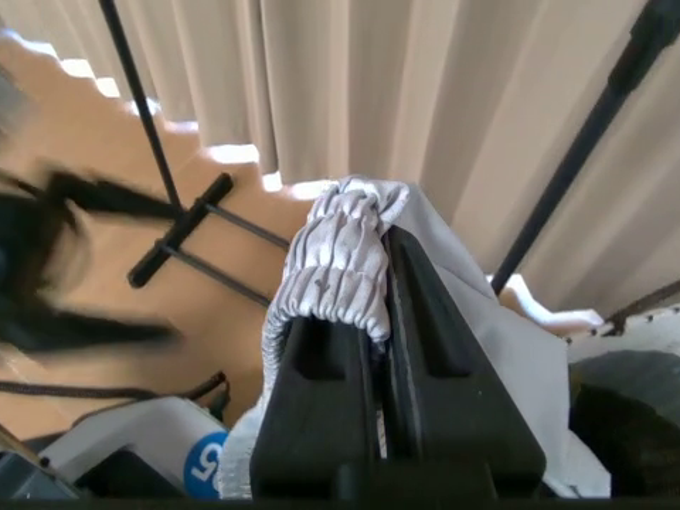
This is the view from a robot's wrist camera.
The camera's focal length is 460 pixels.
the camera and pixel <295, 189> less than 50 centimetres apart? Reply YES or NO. NO
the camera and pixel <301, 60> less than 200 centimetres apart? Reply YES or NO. YES
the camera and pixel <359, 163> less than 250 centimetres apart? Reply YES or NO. YES
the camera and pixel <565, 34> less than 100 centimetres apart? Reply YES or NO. YES
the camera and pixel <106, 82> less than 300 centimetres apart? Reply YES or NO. YES
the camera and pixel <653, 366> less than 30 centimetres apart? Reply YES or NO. NO
